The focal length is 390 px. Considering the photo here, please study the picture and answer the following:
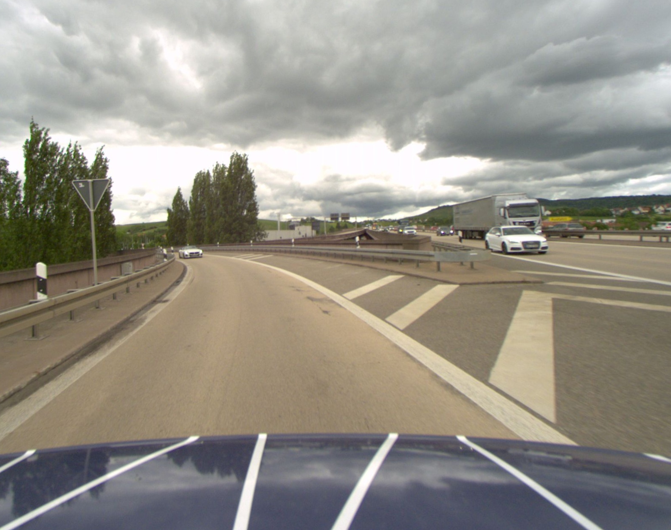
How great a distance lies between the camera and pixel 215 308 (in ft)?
30.1

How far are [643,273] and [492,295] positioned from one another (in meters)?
6.83

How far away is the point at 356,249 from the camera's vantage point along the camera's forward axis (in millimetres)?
23165

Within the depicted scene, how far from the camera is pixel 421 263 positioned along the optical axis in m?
13.9

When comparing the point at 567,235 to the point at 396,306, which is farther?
the point at 567,235

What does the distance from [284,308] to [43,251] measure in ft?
109

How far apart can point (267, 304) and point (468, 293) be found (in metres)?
5.19

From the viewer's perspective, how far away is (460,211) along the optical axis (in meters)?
46.3

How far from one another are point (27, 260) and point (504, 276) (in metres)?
33.9

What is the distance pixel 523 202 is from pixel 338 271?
870 inches

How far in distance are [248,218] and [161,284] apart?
52.4m

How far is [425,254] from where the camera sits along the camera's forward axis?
642 inches

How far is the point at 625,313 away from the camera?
8.36 meters

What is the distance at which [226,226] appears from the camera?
64.2 m

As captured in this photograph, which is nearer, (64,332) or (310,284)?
(64,332)

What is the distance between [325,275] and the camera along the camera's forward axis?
1688cm

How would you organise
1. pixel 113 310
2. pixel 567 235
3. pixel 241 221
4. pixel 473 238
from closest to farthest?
pixel 113 310
pixel 567 235
pixel 473 238
pixel 241 221

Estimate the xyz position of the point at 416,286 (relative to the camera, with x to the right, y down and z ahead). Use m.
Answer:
(2.34, 0.63, 12.78)

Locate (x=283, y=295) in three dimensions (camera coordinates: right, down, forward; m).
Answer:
(-1.71, 0.93, 11.81)

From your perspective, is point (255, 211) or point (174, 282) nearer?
point (174, 282)

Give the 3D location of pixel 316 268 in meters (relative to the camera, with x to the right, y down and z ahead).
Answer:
(-1.23, 0.16, 21.07)

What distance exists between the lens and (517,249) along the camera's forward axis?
70.6 feet

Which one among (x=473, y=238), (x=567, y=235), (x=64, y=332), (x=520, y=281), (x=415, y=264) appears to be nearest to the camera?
(x=64, y=332)
